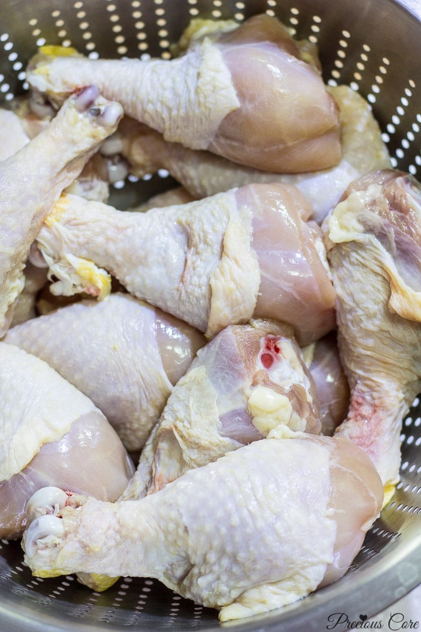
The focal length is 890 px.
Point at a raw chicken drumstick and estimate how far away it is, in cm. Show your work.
Location: (224, 526)
Opposite edges: (25, 556), (379, 503)
Span in the image = √((379 - 25)² + (556 - 503)²) = 358 px
Real span ≈ 13.0 cm
Depth = focal length · real span / span in the image = 890 · 13.0 / 358 = 32.3 cm
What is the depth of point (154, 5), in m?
0.414
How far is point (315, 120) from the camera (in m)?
0.378
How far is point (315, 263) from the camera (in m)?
0.364
